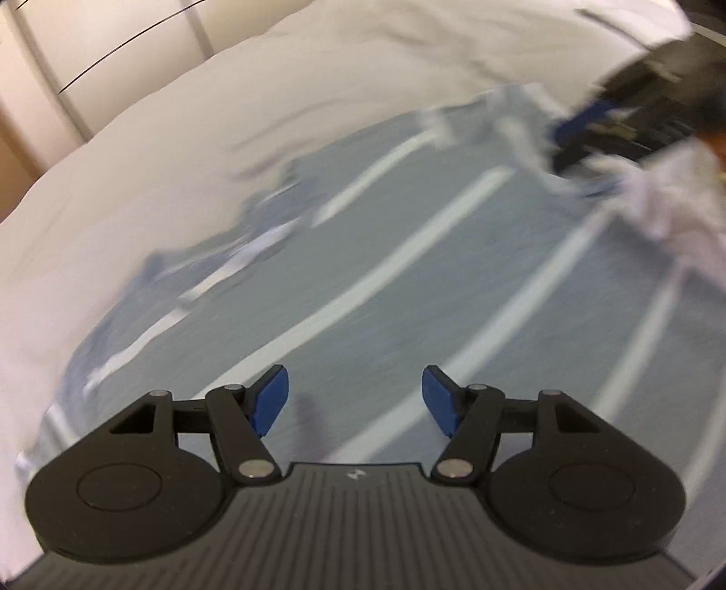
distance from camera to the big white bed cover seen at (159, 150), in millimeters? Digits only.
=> 389
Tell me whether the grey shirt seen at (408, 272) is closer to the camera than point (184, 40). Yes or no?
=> Yes
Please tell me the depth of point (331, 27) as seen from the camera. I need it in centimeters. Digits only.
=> 51
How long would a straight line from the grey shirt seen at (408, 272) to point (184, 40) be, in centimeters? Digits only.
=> 176
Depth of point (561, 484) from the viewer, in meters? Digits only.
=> 0.05
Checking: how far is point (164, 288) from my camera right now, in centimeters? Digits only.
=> 24
